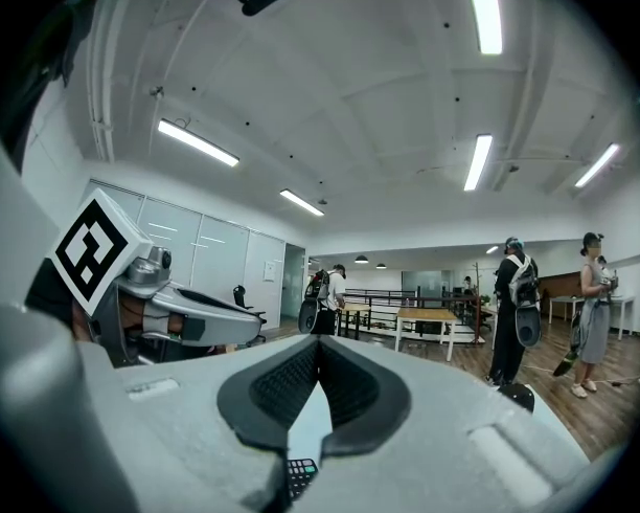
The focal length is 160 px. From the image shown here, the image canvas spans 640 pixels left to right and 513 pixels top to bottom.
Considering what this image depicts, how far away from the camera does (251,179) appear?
346.4 cm

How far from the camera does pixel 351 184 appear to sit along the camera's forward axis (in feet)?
12.101

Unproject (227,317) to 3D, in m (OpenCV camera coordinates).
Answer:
(-0.083, 0.055, 0.124)

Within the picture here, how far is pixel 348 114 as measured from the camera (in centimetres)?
195.3

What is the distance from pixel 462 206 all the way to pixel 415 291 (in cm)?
421.6

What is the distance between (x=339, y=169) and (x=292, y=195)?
1305 mm

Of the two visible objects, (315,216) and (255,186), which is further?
(315,216)

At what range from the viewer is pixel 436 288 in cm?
566.6

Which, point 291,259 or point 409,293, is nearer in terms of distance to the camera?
point 291,259

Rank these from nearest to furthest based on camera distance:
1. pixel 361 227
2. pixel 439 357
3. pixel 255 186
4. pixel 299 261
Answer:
1. pixel 439 357
2. pixel 255 186
3. pixel 361 227
4. pixel 299 261

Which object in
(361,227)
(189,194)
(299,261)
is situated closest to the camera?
(189,194)

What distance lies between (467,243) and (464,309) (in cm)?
211.2

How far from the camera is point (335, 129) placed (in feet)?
7.386

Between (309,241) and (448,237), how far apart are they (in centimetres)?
394.8

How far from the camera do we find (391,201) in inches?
155.11

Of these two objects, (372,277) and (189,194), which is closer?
(189,194)

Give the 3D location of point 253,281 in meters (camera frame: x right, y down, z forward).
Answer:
(-1.549, 0.574, 3.499)

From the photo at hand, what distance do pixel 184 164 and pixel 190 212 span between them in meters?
0.985

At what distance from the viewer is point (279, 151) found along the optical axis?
274.3 cm

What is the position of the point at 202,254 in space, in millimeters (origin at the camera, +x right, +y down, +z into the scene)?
(-2238, -32, 2603)

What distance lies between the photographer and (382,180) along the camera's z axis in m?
3.327

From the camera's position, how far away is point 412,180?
10.424ft

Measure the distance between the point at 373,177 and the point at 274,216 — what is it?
270.3cm
